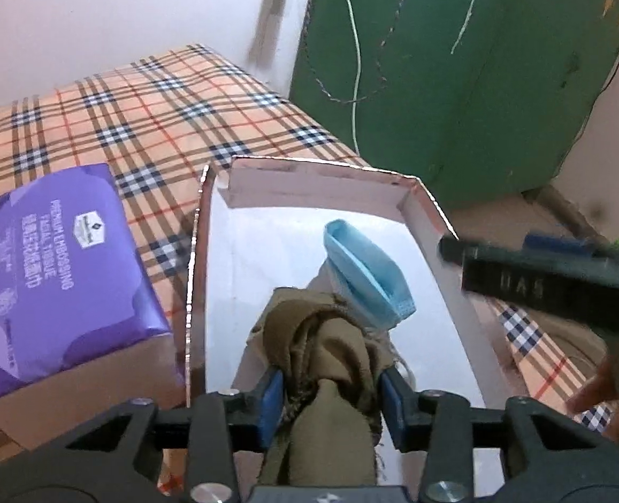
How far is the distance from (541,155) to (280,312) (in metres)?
1.24

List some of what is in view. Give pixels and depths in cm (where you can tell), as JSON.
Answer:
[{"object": "bunched olive-brown cloth", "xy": [328, 347], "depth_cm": 13.1}, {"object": "white cardboard box", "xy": [312, 181], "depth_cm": 34.7}, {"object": "blue face mask", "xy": [365, 272]}, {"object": "plaid bedsheet", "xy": [119, 116], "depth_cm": 40.4}]

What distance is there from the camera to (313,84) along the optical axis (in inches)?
42.97

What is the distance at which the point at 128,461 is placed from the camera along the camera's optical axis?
0.06 metres

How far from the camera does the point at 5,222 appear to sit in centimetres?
17.2

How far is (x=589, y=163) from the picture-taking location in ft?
3.82

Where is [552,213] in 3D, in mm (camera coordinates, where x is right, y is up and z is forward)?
(941, 166, 1337)

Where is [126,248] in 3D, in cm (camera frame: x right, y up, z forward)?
(-8.9, 0.3, 17.9)

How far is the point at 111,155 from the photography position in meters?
0.35

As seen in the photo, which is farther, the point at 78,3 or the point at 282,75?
the point at 282,75

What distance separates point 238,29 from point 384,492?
1.16 metres

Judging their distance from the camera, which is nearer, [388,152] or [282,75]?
[388,152]

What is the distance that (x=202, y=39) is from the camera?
0.94 m

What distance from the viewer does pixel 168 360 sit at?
0.530ft

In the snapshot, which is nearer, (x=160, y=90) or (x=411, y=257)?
(x=411, y=257)

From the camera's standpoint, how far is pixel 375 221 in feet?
1.15

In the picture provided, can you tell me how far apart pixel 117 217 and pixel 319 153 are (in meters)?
0.26

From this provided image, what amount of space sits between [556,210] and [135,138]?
1.48 metres
